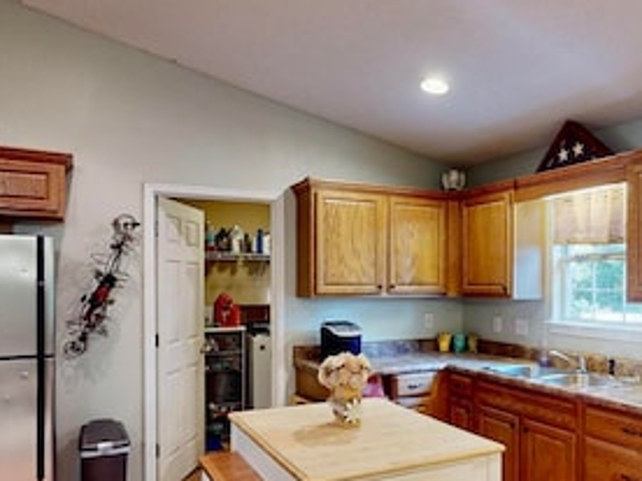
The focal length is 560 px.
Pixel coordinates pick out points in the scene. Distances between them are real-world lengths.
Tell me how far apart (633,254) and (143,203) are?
2991mm

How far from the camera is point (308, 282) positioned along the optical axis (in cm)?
393

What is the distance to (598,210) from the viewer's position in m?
3.36

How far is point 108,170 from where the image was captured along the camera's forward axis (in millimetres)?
3749

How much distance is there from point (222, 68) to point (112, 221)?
1.22 meters

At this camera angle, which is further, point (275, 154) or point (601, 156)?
point (275, 154)

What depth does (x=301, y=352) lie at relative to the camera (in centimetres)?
413

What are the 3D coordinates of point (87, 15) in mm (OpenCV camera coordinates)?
(-1363, -1316, 3581)

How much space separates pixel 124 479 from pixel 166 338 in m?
0.99

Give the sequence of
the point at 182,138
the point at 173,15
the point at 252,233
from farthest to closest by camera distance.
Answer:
the point at 252,233, the point at 182,138, the point at 173,15

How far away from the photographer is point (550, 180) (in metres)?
3.51

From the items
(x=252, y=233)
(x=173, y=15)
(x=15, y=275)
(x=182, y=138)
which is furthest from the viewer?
(x=252, y=233)

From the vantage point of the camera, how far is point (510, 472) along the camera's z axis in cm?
324

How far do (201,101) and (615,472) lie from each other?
11.1 ft

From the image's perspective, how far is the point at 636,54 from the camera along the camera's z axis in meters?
2.66

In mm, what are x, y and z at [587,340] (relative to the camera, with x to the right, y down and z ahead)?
(1748, 659, 3502)

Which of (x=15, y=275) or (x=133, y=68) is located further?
(x=133, y=68)

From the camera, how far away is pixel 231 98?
4094 mm

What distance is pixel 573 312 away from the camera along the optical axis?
12.2 ft

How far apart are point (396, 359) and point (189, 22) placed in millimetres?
2587

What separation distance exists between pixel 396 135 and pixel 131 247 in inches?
82.2

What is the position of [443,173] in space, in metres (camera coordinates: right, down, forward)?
(1.05, -0.55, 4.72)

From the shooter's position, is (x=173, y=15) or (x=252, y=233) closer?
(x=173, y=15)
